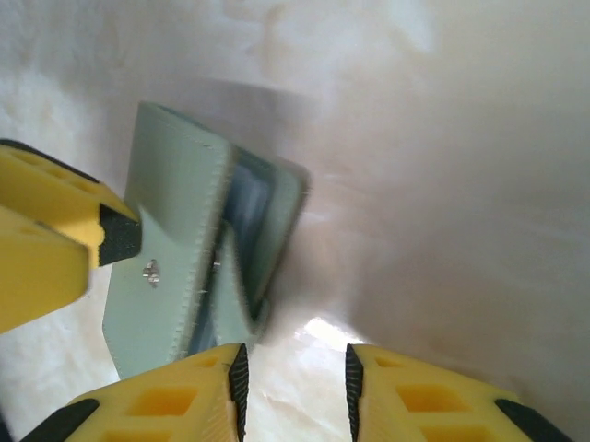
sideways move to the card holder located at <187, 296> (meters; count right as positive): -0.033
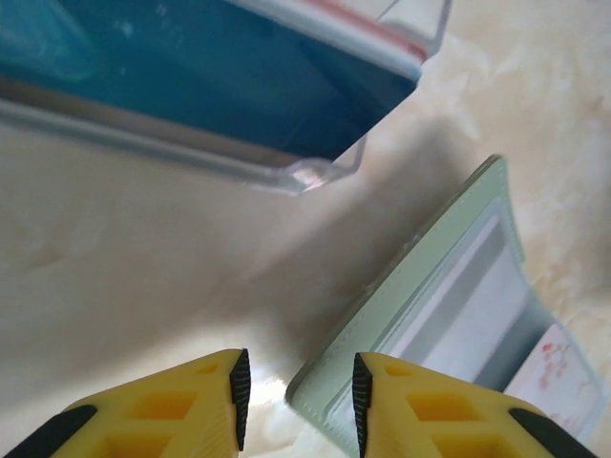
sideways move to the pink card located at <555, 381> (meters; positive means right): 0.107
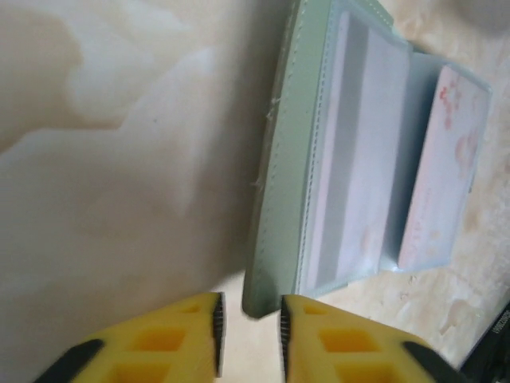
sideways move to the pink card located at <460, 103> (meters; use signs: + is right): 0.093
